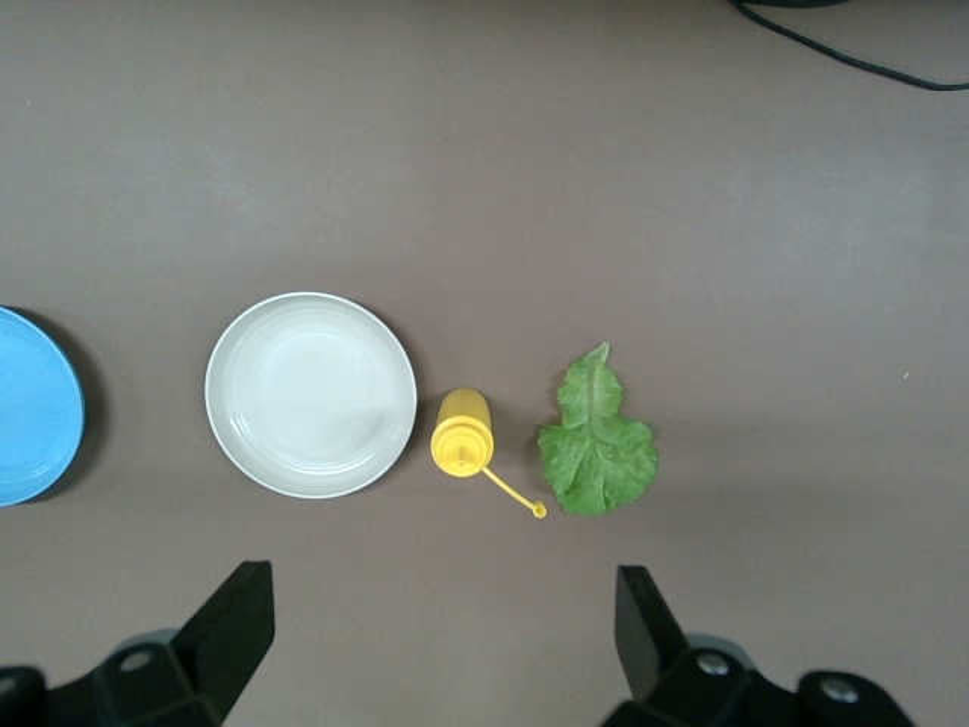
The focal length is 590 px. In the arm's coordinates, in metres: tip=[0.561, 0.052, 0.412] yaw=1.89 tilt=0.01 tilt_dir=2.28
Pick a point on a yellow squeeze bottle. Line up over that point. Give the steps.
Yellow squeeze bottle: at (462, 443)
Spot straight below the gripper: (467, 380)
Gap right in the picture: about -0.002 m
Gap up in the picture: about -0.027 m
Picture right, in the arm's axes = (cos(yaw), sin(yaw)) = (cos(1.89), sin(1.89)) = (-0.314, 0.949)
Picture up, in the arm's axes = (-sin(yaw), cos(yaw)) = (-0.949, -0.314)
Move = gap right * picture right + gap up * picture up = -0.002 * (-0.314, 0.949) + (-0.027) * (-0.949, -0.314) = (0.026, 0.007) m
Goal = tip + move = (0.561, 0.052) + (0.026, 0.007) = (0.587, 0.059) m
Length of the move = sqrt(0.026^2 + 0.007^2) = 0.027 m
Lined up before moving (within 0.02 m)? 0.027 >= 0.02, so no
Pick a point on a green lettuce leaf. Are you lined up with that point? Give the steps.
Green lettuce leaf: at (600, 458)
Spot straight below the gripper: (467, 380)
Gap right in the picture: about 0.130 m
Gap up in the picture: about -0.079 m
Picture right, in the arm's axes = (cos(yaw), sin(yaw)) = (cos(1.89), sin(1.89)) = (-0.314, 0.949)
Picture up, in the arm's axes = (-sin(yaw), cos(yaw)) = (-0.949, -0.314)
Move = gap right * picture right + gap up * picture up = 0.130 * (-0.314, 0.949) + (-0.079) * (-0.949, -0.314) = (0.034, 0.148) m
Goal = tip + move = (0.561, 0.052) + (0.034, 0.148) = (0.595, 0.200) m
Length of the move = sqrt(0.034^2 + 0.148^2) = 0.152 m
Lined up (within 0.02 m)? 0.152 >= 0.02, so no
